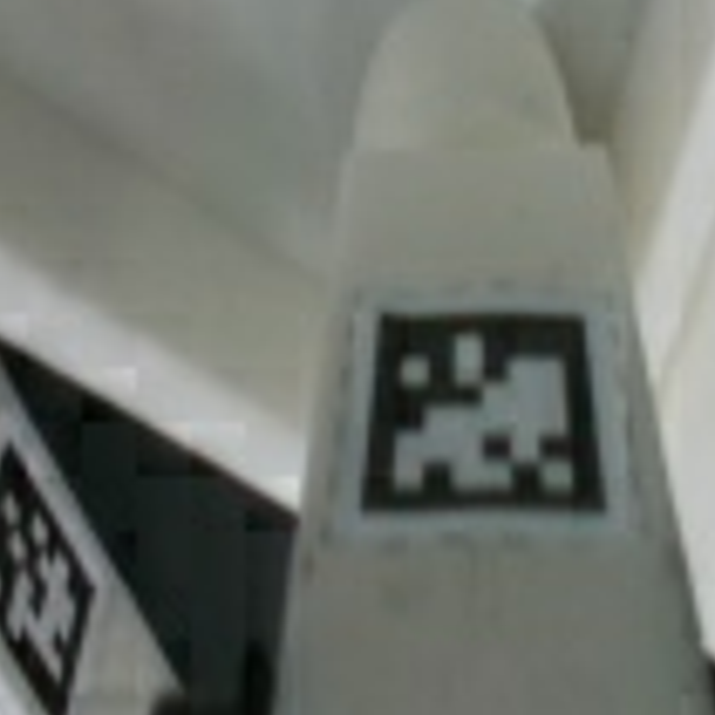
[request] Pixel x=616, y=459 closer than pixel x=636, y=200? Yes or no?
[reply] Yes.
[request] Pixel x=207, y=609 closer than the leg at x=480, y=398? Yes or no?
[reply] No.
[request] Pixel x=711, y=561 closer than pixel x=452, y=234? Yes or no?
[reply] No.
[request] In this image, is pixel x=602, y=697 over 9cm away from the camera? Yes or no?
[reply] No.
[request] Is pixel x=643, y=446 nearer than 3cm to the camera or not? Yes or no?
[reply] No.
